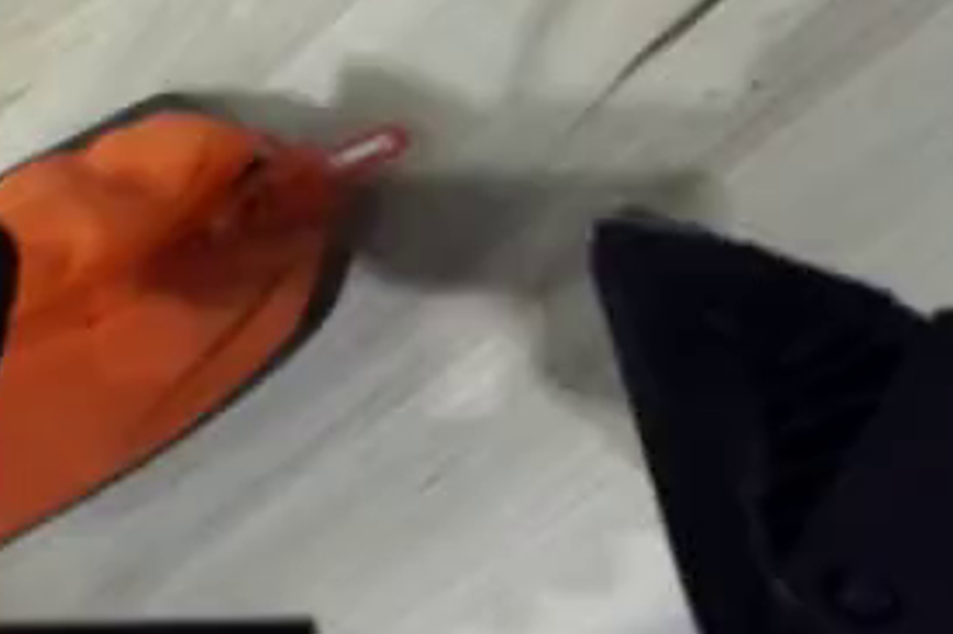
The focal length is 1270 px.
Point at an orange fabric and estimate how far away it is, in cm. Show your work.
Position in the image: (168, 223)
Edges: (22, 166), (183, 433)
Span in the image = √((183 − 22)² + (433 − 166)²) = 312 px
Actual span ≈ 8.1 cm
Depth = focal length × actual span ÷ span in the image = 1270 × 8.1 ÷ 312 = 33.0 cm
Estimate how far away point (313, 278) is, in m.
0.326
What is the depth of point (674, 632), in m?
0.313
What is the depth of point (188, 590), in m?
0.361
